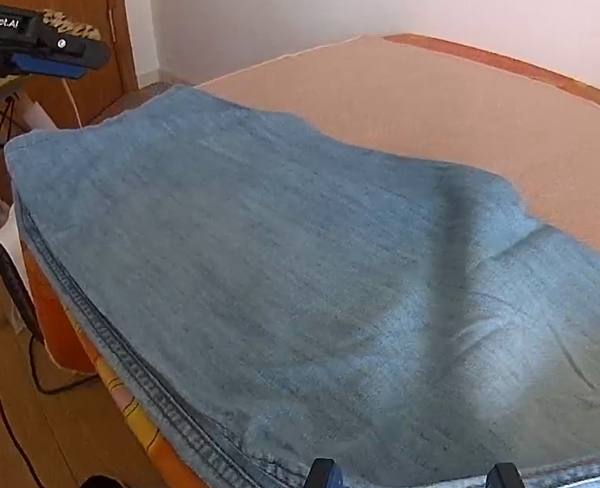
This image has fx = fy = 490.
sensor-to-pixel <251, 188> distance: 13.1 inches
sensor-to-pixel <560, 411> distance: 7.0 inches
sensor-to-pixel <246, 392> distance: 8.3 inches
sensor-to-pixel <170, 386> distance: 8.7 inches
